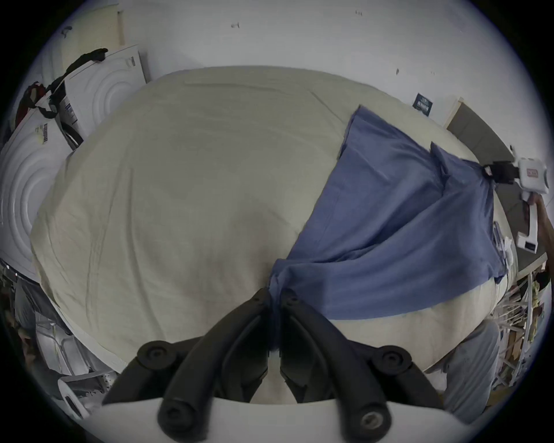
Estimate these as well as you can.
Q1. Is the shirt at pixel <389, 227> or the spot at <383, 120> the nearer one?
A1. The shirt at pixel <389, 227>

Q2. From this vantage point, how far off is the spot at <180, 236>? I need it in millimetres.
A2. 142 millimetres

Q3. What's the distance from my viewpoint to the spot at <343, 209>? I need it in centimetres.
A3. 16.9 centimetres

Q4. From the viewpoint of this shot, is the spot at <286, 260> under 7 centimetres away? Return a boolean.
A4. False

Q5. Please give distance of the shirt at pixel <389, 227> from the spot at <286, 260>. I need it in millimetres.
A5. 134 millimetres

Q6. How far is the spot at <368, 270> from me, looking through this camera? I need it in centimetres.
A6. 14.4 centimetres

